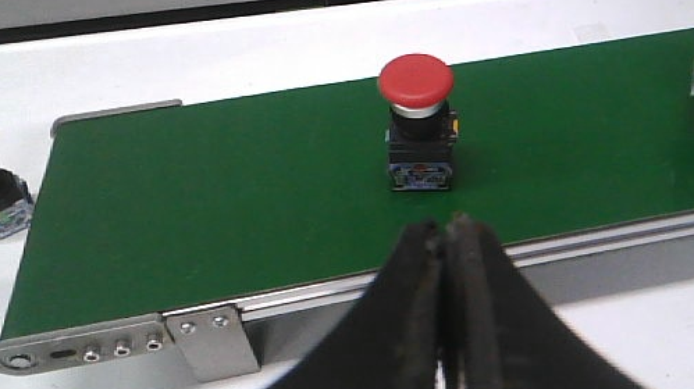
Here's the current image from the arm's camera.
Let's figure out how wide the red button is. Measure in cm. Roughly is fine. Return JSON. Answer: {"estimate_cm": 4}
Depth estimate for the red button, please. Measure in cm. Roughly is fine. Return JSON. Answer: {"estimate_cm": 33}
